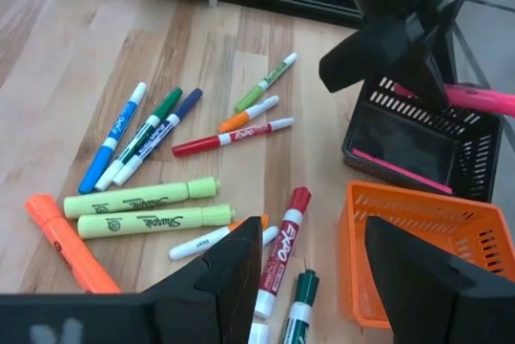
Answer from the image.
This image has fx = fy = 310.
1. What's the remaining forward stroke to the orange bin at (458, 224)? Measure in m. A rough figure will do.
~0.17 m
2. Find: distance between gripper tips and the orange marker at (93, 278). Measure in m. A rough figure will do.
~0.19 m
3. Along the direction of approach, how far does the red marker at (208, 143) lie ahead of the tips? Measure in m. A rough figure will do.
~0.20 m
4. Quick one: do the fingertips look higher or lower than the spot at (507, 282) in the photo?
Higher
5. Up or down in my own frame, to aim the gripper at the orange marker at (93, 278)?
Down
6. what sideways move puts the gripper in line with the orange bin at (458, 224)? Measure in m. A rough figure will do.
Right 0.16 m
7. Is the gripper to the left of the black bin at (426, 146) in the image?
Yes
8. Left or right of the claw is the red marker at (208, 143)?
Left
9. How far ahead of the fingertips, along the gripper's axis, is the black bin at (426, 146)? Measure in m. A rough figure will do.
~0.27 m
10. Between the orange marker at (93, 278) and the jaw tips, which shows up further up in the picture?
The jaw tips
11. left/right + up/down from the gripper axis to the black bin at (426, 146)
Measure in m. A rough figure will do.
Right 0.16 m; down 0.05 m
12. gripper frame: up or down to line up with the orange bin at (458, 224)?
Down
